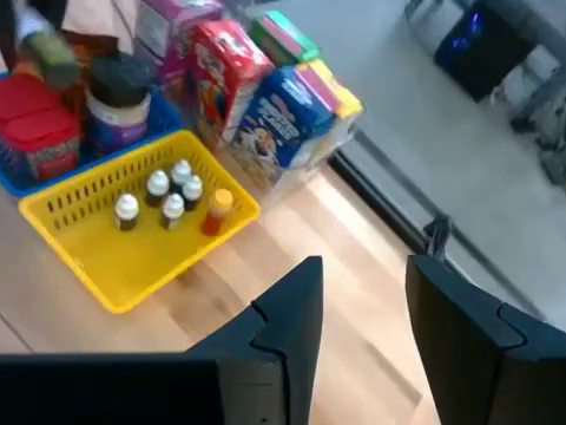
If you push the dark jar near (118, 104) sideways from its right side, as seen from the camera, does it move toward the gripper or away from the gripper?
Away from the gripper
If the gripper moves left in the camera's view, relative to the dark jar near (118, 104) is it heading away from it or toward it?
Toward it
